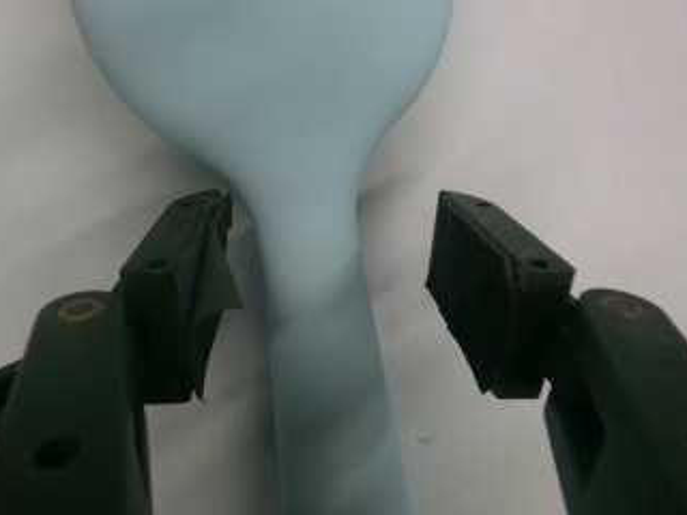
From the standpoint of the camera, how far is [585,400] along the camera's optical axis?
6.9 centimetres

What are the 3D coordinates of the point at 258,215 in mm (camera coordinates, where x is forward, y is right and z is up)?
(87, -16, 8)

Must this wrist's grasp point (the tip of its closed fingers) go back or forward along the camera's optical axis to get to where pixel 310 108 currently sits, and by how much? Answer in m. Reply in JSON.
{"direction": "back", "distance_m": 0.026}

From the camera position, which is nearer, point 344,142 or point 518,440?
point 344,142

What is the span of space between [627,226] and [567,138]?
1.17 inches

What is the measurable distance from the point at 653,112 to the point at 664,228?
0.106 ft

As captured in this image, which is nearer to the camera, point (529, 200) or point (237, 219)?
point (237, 219)

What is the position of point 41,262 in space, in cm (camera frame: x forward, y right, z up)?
(10.8, -7.4, -0.1)

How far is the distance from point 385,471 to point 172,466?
58 millimetres

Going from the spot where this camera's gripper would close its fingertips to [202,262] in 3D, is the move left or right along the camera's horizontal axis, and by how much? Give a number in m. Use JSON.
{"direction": "left", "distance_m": 0.022}

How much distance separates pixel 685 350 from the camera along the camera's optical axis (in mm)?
65

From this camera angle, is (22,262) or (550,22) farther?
(550,22)

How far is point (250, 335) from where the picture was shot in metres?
0.12

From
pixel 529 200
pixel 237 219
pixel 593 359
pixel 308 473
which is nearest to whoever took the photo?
pixel 593 359

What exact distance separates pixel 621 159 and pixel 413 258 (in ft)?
0.21

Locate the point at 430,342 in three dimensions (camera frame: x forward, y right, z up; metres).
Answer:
(0.125, 0.023, -0.022)

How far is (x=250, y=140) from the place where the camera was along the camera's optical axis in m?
0.08

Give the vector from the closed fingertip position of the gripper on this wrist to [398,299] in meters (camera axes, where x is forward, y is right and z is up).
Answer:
(0.016, 0.018, -0.015)

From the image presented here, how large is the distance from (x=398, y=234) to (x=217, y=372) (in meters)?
0.06

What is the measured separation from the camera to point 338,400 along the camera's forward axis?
8.7 centimetres

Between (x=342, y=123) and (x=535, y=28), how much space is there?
78 millimetres

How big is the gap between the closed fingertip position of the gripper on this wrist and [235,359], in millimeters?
39

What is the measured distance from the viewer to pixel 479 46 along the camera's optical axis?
0.414ft

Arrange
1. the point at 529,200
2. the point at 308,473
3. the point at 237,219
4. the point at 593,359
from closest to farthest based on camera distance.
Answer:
the point at 593,359 < the point at 308,473 < the point at 237,219 < the point at 529,200

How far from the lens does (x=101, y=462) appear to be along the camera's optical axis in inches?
1.71

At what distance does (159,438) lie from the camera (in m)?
0.11

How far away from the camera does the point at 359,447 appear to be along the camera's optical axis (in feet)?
0.29
